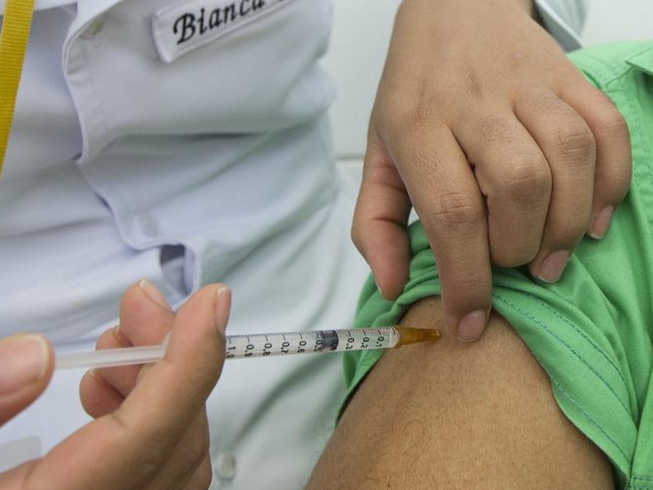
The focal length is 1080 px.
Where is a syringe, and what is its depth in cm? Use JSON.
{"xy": [264, 346], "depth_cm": 34.3}
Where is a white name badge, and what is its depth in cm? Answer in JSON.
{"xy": [238, 2], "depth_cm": 41.4}
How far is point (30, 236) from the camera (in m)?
0.433
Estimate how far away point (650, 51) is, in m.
0.374
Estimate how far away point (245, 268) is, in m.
0.464
